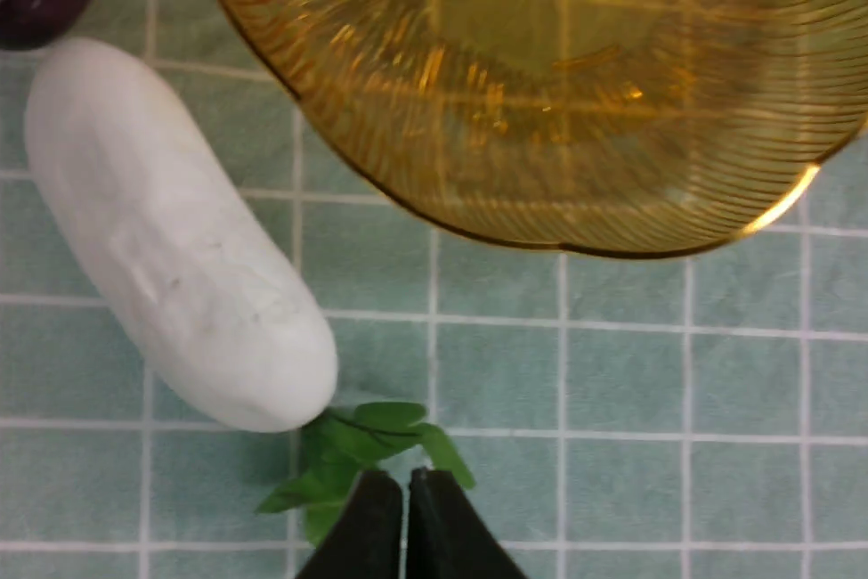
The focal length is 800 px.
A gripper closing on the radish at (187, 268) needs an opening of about 0.046 meters.
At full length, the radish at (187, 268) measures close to 0.123 meters.
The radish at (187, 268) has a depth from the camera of 0.211 meters.
